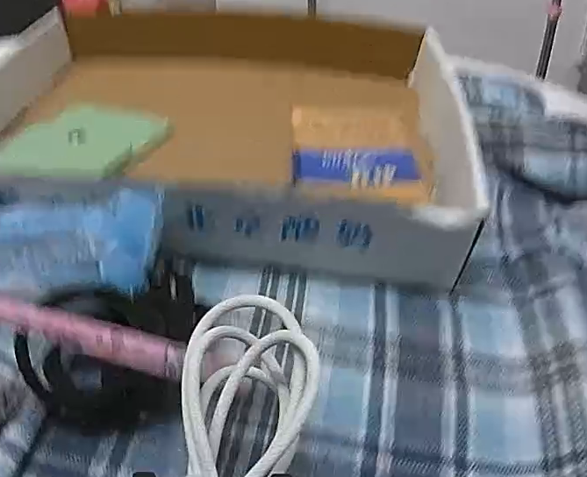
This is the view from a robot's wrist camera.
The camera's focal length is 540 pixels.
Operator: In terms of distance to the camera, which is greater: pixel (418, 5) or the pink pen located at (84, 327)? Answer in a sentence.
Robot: Of pixel (418, 5) and the pink pen located at (84, 327), the more remote from the camera is pixel (418, 5).
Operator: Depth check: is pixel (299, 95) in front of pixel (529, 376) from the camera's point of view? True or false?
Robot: false
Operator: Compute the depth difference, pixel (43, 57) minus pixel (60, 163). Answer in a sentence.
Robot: With pixel (60, 163) set to zero depth, pixel (43, 57) sits at 65 millimetres.
